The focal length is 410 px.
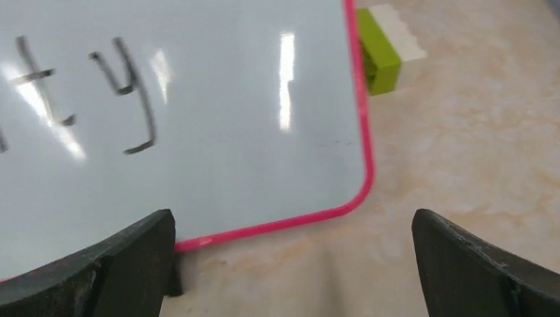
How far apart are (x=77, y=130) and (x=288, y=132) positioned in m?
0.106

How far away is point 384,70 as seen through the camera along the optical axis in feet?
0.964

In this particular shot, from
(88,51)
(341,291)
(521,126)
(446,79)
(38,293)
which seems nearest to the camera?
(38,293)

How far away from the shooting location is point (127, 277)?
0.353 feet

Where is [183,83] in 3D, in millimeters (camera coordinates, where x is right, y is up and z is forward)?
(-49, 38, 210)

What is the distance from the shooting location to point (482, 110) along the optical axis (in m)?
0.305

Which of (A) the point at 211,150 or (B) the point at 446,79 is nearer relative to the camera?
(A) the point at 211,150

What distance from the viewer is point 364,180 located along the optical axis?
0.233 metres

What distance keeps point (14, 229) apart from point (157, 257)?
0.133 m

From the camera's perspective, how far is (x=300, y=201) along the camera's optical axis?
23.1 cm

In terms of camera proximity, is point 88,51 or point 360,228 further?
point 360,228

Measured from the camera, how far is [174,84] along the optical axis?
0.209m

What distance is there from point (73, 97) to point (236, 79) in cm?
7.9

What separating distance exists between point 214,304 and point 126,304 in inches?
5.42

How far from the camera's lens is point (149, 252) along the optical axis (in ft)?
0.400

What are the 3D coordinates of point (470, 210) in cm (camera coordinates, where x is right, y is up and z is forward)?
(12.6, -3.4, 26.2)

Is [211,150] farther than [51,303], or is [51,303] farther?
[211,150]

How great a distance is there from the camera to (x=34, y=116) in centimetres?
20.5

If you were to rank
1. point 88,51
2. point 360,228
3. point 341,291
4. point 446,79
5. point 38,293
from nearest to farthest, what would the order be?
1. point 38,293
2. point 88,51
3. point 341,291
4. point 360,228
5. point 446,79

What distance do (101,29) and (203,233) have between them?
0.115m

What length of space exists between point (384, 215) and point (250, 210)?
3.58 inches

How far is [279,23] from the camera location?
0.685 feet

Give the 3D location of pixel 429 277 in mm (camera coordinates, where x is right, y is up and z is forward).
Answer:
(48, -38, 127)
